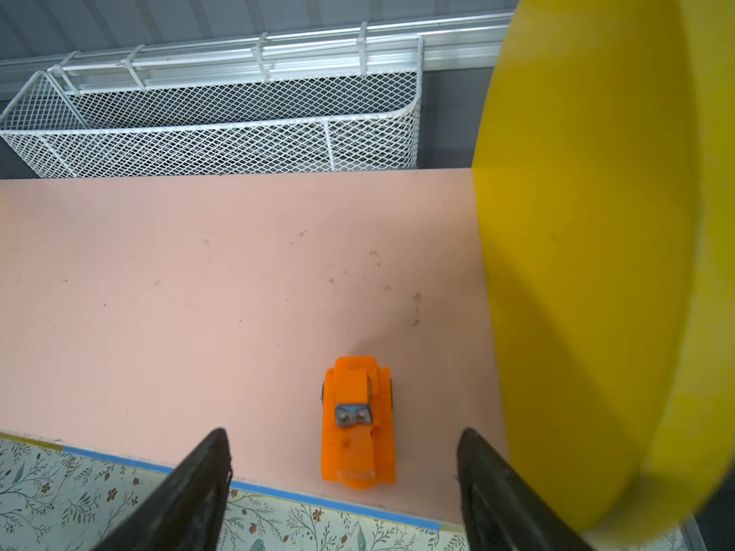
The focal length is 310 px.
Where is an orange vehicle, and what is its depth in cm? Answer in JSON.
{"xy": [358, 389], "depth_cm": 11.3}
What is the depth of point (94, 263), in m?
0.227
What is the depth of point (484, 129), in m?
0.194
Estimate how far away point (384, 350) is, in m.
0.157
